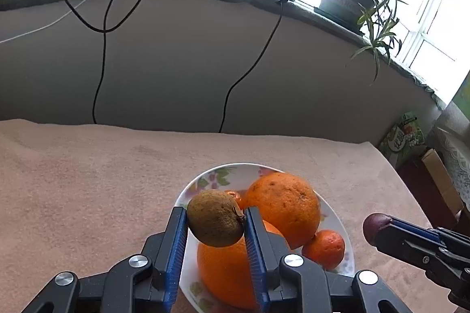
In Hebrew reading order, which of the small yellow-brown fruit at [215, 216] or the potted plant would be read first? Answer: the potted plant
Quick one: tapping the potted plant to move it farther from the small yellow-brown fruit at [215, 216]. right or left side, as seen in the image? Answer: left
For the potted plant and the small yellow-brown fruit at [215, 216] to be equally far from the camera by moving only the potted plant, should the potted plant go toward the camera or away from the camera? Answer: toward the camera
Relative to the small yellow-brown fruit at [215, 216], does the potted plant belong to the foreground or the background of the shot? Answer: the background
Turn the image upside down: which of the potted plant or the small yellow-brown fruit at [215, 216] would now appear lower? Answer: the potted plant
